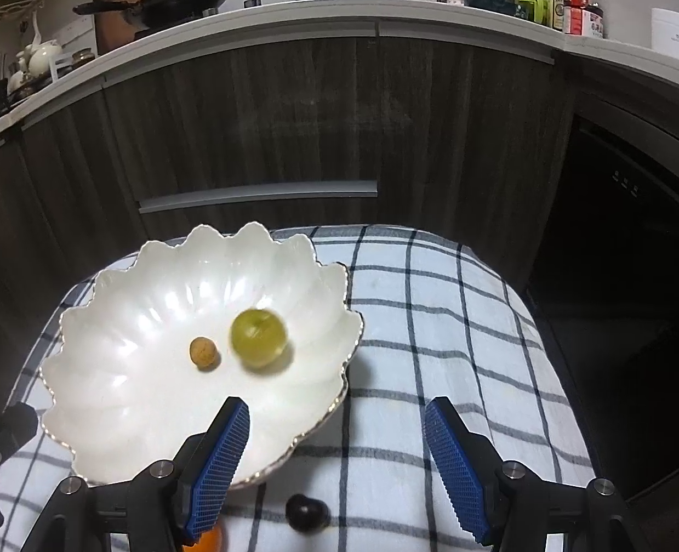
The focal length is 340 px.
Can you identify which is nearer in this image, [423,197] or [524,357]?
[524,357]

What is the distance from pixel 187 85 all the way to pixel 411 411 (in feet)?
2.250

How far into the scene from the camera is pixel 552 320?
2.169 feet

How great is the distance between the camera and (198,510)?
0.060 metres

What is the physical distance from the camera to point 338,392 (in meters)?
0.190

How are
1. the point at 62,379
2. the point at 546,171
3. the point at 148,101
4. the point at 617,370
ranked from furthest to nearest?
the point at 546,171 → the point at 148,101 → the point at 617,370 → the point at 62,379

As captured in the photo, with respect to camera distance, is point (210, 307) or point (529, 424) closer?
point (529, 424)

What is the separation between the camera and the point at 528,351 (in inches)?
10.67

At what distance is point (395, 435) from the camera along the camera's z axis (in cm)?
22.8

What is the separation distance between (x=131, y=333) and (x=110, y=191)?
60.6 centimetres

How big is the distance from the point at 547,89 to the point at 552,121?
7.2 cm

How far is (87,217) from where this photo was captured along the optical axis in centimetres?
74.1

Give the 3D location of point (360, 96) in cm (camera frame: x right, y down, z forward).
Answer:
(4.0, -34.1, 57.6)

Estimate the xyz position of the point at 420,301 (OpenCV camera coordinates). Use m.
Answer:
(0.082, 0.025, 0.336)

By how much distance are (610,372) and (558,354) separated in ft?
0.613

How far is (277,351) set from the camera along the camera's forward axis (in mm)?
263

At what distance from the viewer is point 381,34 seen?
0.492 m

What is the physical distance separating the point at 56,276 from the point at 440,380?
3.652ft

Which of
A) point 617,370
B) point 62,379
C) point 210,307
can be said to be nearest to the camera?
point 62,379

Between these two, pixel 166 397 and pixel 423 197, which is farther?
pixel 423 197

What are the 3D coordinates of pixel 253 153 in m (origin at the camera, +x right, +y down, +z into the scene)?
(-0.177, -0.257, 0.657)

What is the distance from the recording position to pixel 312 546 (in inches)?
6.56
